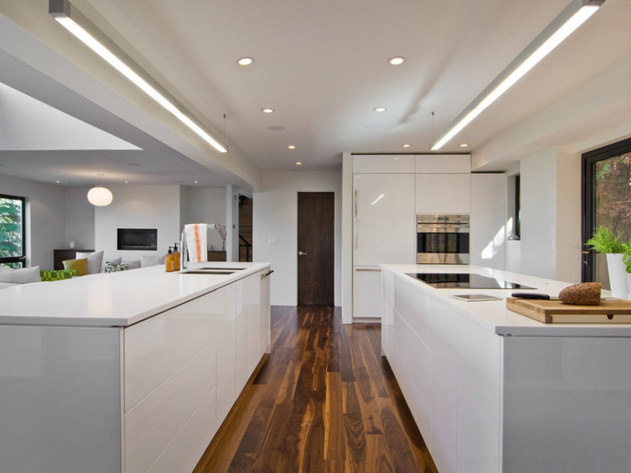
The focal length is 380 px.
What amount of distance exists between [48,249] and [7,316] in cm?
866

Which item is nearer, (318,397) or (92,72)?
(92,72)

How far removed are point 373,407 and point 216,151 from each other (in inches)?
124

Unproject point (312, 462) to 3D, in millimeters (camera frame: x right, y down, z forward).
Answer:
(-16, 1181, 1966)

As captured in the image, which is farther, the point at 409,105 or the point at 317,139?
the point at 317,139

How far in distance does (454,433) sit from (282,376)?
1925mm

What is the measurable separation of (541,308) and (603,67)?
237 centimetres

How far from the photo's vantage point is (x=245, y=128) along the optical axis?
4.05 m

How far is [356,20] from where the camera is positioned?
6.76 feet

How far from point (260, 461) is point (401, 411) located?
1052 millimetres

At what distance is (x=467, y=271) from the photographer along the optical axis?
10.4ft

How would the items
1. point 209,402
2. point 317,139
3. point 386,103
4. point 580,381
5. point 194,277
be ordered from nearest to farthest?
1. point 580,381
2. point 209,402
3. point 194,277
4. point 386,103
5. point 317,139

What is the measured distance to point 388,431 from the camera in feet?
7.50

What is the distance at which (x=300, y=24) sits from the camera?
210 cm

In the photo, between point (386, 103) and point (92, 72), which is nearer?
point (92, 72)

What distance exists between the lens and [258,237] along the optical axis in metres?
6.65

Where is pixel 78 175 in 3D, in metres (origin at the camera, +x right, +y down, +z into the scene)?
(-4.46, -1.15, 6.98)

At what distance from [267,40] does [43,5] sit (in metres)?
1.12

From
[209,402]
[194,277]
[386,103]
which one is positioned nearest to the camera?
[209,402]

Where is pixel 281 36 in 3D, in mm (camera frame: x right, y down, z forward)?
(-203, -1187, 2225)

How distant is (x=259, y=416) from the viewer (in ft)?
8.09

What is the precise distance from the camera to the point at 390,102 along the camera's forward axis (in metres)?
3.30

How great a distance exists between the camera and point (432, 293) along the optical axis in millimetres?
1867
